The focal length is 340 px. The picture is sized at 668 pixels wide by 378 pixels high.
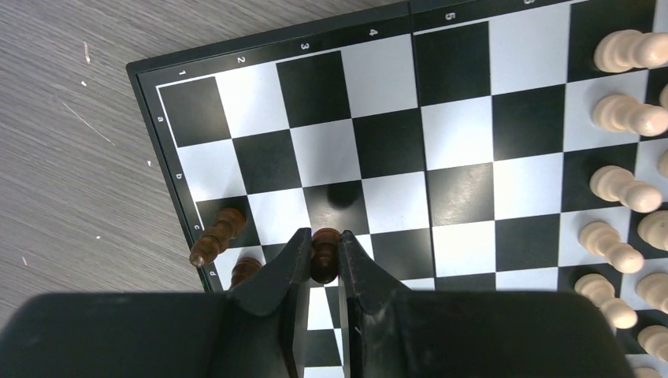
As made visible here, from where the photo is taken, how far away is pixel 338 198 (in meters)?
0.18

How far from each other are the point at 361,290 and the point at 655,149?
166mm

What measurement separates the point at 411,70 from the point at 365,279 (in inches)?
4.23

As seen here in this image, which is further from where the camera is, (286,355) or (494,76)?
(494,76)

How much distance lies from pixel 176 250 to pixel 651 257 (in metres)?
0.27

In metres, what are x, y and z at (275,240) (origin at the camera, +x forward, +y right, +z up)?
(0.195, -0.031, -0.027)

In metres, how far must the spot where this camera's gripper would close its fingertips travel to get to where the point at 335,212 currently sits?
0.04

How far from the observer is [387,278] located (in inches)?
3.48

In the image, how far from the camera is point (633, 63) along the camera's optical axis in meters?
0.13

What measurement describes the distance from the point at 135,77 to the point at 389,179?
14.0 cm

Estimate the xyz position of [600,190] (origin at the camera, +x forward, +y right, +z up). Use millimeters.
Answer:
(157, 126, 1)

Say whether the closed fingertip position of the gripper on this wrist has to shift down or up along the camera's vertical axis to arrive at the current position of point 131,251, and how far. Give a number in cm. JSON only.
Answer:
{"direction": "down", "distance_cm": 2.2}

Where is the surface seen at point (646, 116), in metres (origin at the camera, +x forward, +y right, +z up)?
(0.128, 0.120, 0.029)

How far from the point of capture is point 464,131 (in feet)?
0.53

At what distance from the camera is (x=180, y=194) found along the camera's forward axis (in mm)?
193

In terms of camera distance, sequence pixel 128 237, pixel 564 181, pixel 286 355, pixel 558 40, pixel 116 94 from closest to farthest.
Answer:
pixel 286 355, pixel 558 40, pixel 564 181, pixel 116 94, pixel 128 237

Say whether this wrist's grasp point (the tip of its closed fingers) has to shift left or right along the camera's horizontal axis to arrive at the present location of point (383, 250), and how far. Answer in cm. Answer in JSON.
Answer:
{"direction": "right", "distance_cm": 3.3}

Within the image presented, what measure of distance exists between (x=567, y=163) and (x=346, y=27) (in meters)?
0.12

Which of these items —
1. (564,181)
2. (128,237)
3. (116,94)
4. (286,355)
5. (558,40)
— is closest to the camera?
(286,355)

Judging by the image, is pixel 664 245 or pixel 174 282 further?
pixel 174 282

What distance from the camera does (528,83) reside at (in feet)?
0.49

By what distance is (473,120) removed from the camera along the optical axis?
159 mm

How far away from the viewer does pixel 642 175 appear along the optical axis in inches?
6.22

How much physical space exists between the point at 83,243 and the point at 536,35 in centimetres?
29.3

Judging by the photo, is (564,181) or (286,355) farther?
(564,181)

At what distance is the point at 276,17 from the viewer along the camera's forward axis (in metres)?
0.17

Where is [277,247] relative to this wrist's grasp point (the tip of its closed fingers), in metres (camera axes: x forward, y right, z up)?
(0.047, -0.027, -0.013)
